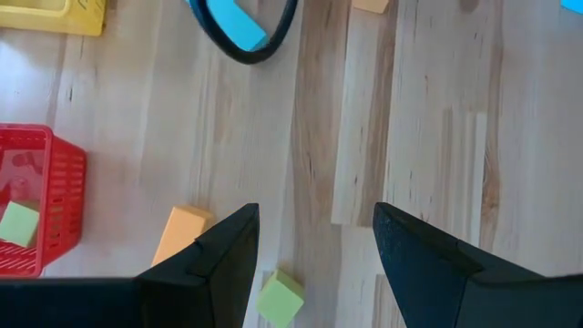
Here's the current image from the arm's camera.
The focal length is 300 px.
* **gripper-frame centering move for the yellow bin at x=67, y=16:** Left by 19.1 centimetres and up by 8.8 centimetres.
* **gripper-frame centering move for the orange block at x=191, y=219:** Left by 9.3 centimetres and down by 6.6 centimetres.
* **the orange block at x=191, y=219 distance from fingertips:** 16.2 centimetres.
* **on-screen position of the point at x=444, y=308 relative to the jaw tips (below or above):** Below.
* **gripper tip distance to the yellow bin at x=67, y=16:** 26.7 centimetres.
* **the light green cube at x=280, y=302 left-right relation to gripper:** Left.
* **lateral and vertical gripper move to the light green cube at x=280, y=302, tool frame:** Left by 2.1 centimetres and down by 12.3 centimetres.
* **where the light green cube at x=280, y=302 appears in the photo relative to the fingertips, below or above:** Below.
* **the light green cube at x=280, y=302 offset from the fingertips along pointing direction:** 8.4 centimetres.
